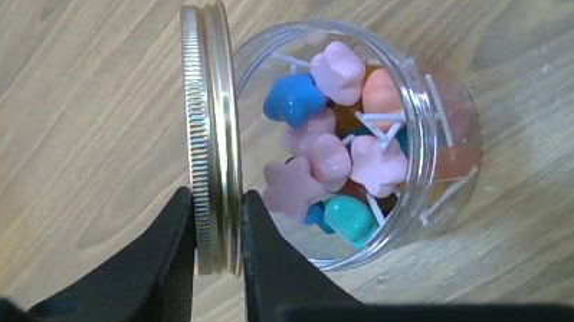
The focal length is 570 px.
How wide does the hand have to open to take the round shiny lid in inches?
0.5 inches.
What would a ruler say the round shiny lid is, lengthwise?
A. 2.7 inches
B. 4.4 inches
A. 2.7 inches
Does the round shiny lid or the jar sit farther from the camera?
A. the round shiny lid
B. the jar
B. the jar
